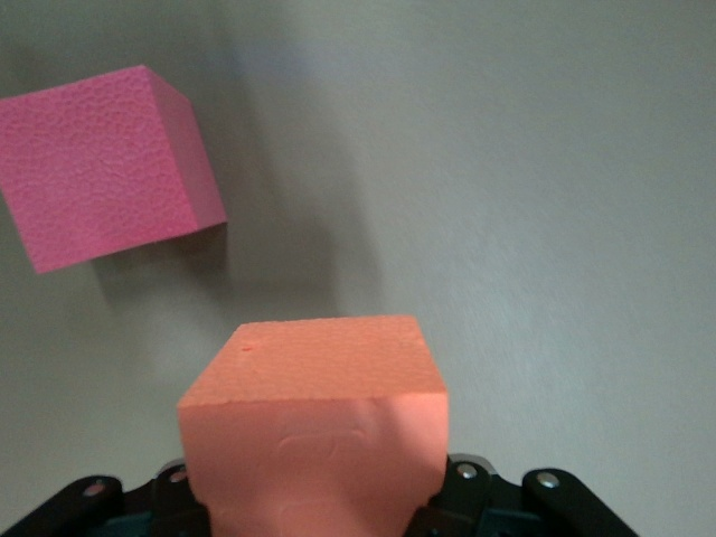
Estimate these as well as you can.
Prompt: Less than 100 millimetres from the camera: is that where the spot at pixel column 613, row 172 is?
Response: no

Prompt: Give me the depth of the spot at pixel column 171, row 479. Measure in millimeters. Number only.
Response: 110

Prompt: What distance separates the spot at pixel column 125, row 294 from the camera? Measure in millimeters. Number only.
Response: 221

